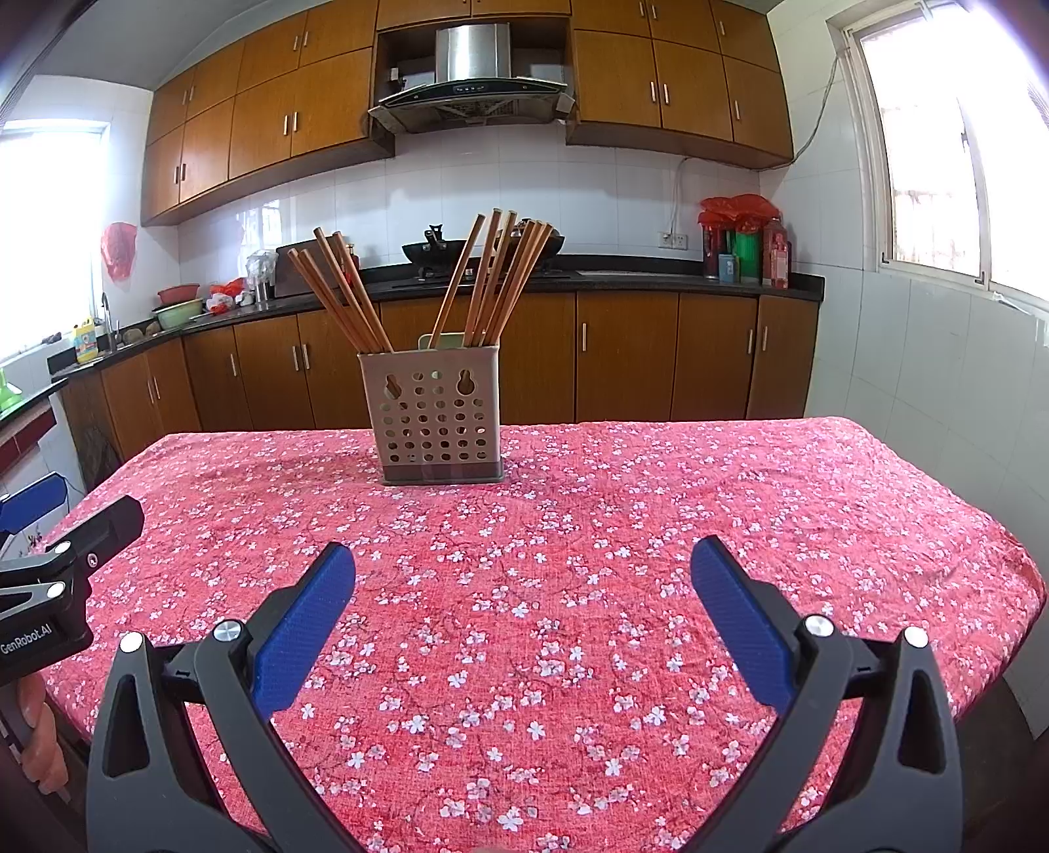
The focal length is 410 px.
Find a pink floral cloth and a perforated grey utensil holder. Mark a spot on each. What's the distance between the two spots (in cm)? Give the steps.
Pink floral cloth: at (526, 676), depth ≈ 20.7 cm
Perforated grey utensil holder: at (431, 401), depth ≈ 37.9 cm
Difference in the image plane ≈ 19.3 cm
Depth difference = 37.9 − 20.7 = 17.2 cm
Distance = √(difference in the image plane² + depth difference²) = √(19.3² + 17.2²) = 25.9 cm
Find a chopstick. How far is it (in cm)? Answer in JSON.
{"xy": [384, 342], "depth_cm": 34.9}
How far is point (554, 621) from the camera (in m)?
0.25
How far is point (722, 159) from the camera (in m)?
1.64
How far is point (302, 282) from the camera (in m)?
1.87
